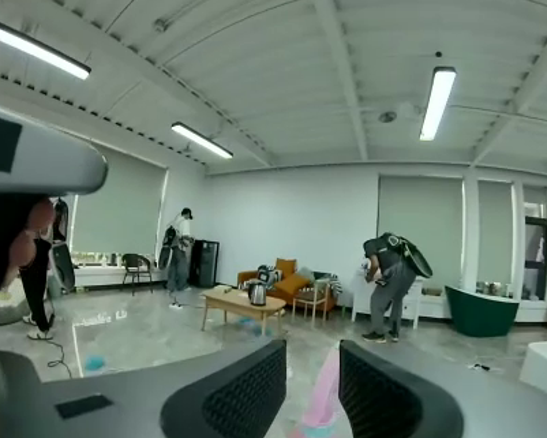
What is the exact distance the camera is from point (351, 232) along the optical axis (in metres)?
3.402

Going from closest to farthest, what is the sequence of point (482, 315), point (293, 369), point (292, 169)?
point (293, 369) → point (482, 315) → point (292, 169)

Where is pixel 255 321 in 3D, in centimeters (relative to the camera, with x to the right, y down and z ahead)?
(-27.2, 137.7, 261.4)

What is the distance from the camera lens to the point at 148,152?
12.763ft

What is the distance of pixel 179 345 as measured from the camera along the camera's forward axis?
1.782 metres

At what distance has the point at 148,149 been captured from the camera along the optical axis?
3871 mm

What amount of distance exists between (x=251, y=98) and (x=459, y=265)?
13.402 feet

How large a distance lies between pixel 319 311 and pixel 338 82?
3119mm

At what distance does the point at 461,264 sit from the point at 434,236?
690mm

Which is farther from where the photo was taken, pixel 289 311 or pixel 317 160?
pixel 317 160

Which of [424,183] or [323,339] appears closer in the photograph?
[323,339]

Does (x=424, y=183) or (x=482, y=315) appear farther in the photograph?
(x=424, y=183)

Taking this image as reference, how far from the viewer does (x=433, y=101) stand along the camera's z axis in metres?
1.456

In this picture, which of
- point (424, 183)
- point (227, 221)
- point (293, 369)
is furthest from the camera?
point (227, 221)

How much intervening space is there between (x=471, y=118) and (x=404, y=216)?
6.113 feet

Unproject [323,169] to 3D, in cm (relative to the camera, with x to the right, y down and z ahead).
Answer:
(93.9, -94.9, 381.7)

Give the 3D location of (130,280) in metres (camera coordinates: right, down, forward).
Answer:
(-2.828, 1.116, 3.618)

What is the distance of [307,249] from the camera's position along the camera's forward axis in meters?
3.719

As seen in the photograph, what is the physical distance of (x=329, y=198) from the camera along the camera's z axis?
368.1 cm

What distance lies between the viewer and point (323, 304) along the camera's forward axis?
264.7 cm

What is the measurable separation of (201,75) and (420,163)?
3.544 m

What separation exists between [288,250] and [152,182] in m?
3.222

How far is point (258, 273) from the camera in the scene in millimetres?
3723
